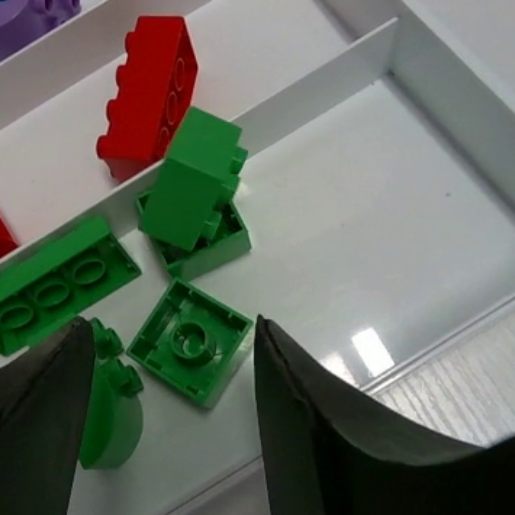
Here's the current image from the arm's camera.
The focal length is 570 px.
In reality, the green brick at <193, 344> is 0.035 m wide.
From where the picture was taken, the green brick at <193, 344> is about 0.197 m away.
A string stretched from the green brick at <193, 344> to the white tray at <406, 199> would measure 0.098 m.
